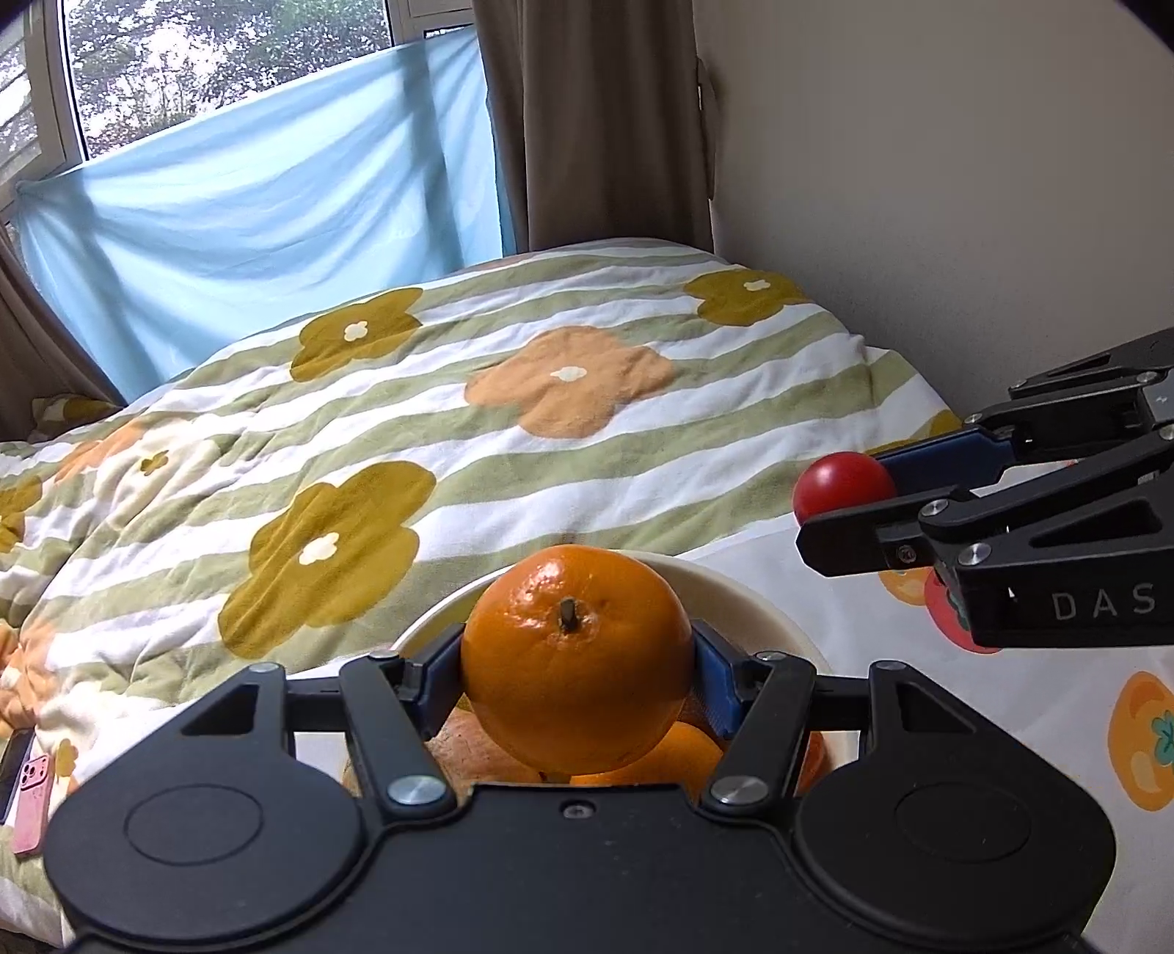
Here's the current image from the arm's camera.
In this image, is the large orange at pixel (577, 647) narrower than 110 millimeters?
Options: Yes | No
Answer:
Yes
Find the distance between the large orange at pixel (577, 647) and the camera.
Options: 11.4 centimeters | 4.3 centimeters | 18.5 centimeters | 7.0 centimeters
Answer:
11.4 centimeters
